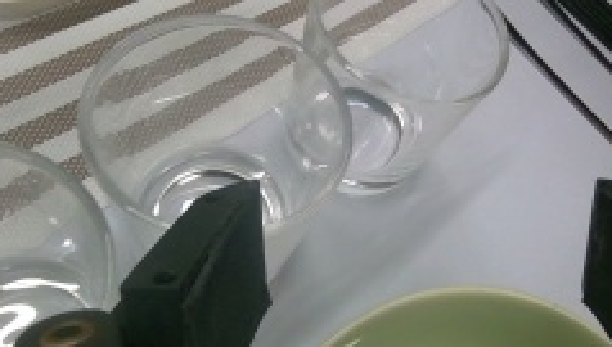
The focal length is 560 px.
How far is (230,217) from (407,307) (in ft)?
0.243

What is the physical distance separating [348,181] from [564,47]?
180 millimetres

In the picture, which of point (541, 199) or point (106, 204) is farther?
point (541, 199)

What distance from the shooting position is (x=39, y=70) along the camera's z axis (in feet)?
0.825

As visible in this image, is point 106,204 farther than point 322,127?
Yes

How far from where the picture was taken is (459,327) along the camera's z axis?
0.509 ft

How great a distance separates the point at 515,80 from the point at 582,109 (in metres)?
0.043

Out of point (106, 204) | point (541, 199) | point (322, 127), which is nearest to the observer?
point (322, 127)

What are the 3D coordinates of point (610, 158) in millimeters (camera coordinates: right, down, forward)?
(171, -9, 295)

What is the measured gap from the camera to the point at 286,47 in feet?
0.603

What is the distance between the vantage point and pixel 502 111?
293 millimetres

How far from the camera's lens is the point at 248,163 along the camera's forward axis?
0.247 meters

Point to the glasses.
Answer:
(217, 114)

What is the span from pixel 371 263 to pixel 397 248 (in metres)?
0.015

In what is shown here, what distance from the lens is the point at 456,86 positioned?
24.3 cm

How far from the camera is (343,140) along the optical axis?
164 mm

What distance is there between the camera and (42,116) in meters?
0.242

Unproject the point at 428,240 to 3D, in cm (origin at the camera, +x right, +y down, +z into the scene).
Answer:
(5.6, 3.1, 25.0)
